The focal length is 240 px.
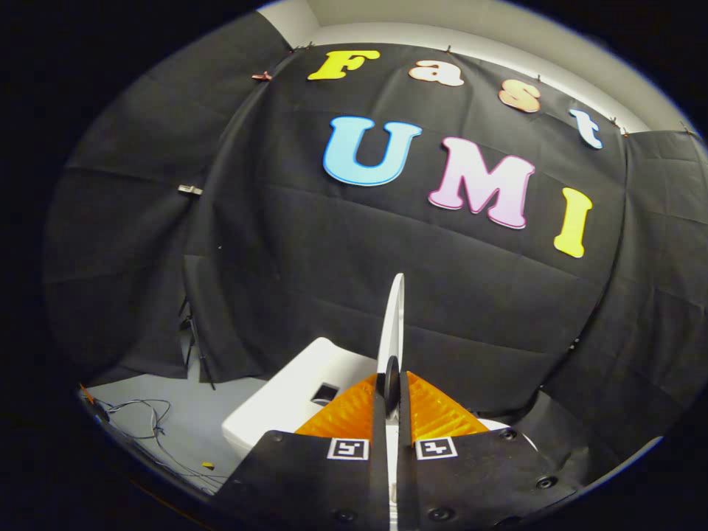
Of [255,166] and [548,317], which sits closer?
[548,317]

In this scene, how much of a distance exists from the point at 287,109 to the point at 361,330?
42.79 inches

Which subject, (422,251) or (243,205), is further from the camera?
(243,205)

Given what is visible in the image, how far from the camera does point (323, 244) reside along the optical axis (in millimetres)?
824

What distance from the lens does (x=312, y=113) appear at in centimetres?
79.2

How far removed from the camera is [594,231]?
1.997 feet

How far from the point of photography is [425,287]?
2.525 feet

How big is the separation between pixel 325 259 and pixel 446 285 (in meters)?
0.421

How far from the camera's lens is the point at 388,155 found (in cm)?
75.7

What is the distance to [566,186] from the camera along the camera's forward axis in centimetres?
62.7

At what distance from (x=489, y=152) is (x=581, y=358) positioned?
1088 mm

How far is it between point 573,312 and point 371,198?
37.68 inches

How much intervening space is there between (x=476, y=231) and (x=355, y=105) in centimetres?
73.8

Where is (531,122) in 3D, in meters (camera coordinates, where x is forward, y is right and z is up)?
(0.633, 0.699, 0.719)

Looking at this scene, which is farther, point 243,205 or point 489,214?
point 243,205

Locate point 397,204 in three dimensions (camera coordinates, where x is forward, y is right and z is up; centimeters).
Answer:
(76.5, 13.7, 23.1)

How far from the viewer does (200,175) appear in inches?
32.18

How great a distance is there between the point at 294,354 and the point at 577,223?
4.263 ft

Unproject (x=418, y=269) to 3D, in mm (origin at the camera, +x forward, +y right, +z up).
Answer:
(769, 210, -15)

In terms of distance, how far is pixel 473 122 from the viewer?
0.690 m

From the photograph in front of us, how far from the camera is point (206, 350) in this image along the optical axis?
84.8cm
